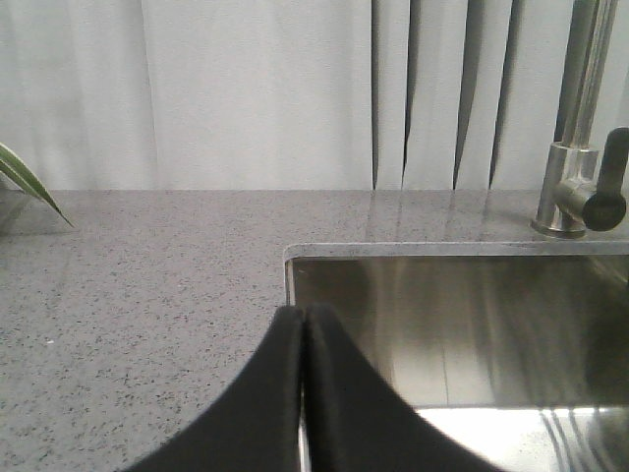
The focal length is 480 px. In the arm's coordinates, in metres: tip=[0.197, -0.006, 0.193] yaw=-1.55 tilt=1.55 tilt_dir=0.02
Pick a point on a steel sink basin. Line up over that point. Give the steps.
Steel sink basin: pixel (505, 304)
Where the gripper would land: below the picture
Error right in the picture ≈ 0.205 m
Error up in the picture ≈ 0.298 m
Picture right, in the arm's axes = (cos(yaw), sin(yaw)) = (cos(-1.55), sin(-1.55)) = (0.021, -1.000)
Picture up, in the arm's axes = (-sin(yaw), cos(yaw)) = (1.000, 0.021)
Move = error right × picture right + error up × picture up = 0.205 × (0.021, -1.000) + 0.298 × (1.000, 0.021) = (0.302, -0.199) m
Goal = tip + move = (0.197, -0.006) + (0.302, -0.199) = (0.499, -0.205) m
Length of the move = √(0.302² + (-0.199)²) = 0.362 m
Lined up before the move (within 0.02 m)? 0.362 ≥ 0.02, so no
